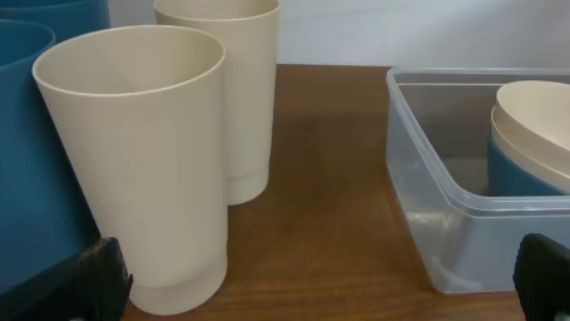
<question>Is the gripper located right or left of the blue bowl seen at column 513, row 182 in the camera view?
(a) left (b) right</question>
<answer>(a)</answer>
<question>Would the fingertips end up beyond the blue bowl seen at column 513, row 182 if the gripper moved forward exactly 10 inches?
(a) Yes (b) No</question>
<answer>(a)</answer>
